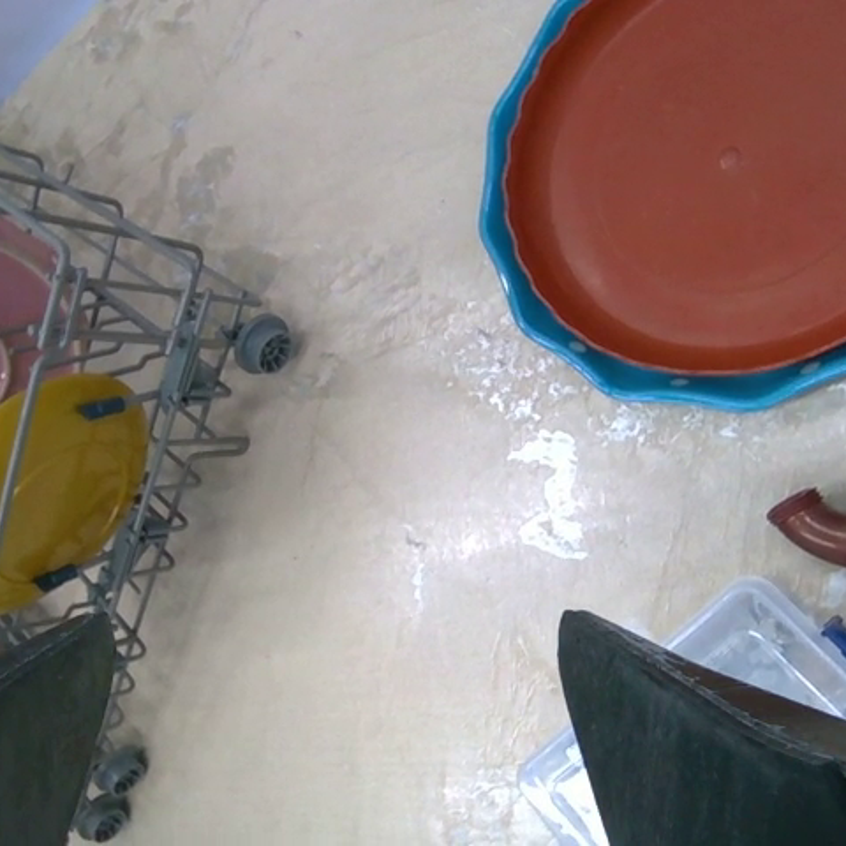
Question: If you counted objects on each side of the photo's vertical midline, which side's count, right or left, would leave out the red-orange plate at (765, 145)?
A. right
B. left
Answer: B.

Question: If the small yellow plate at (81, 474) were pushed sideways toward the image's nearest edge, would it go left or right?
A. left
B. right
Answer: A.

